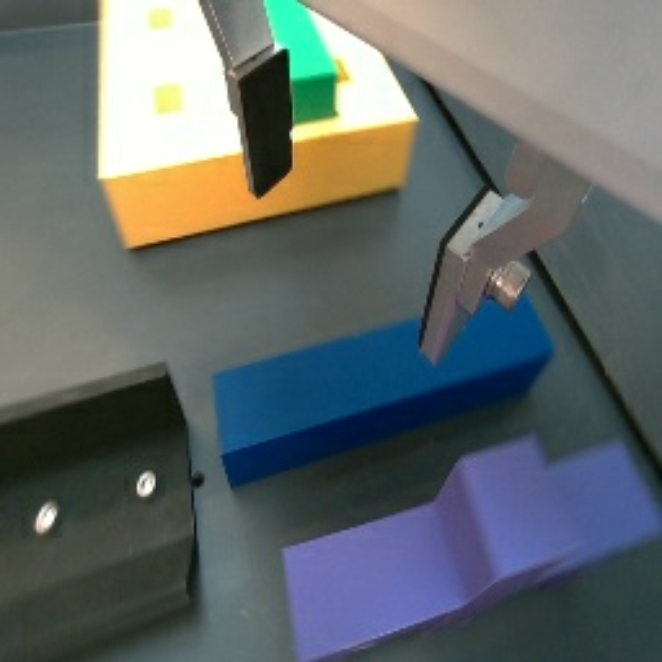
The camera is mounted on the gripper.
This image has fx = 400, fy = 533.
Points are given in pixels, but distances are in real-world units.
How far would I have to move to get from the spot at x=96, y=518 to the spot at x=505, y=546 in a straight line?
About 0.201 m

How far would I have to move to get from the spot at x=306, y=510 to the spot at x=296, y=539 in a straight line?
About 0.013 m

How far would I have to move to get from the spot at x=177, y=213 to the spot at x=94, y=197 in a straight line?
About 0.090 m

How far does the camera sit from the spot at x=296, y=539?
About 0.220 m

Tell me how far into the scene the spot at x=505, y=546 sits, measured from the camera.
About 0.126 m

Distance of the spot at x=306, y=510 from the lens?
About 0.228 m

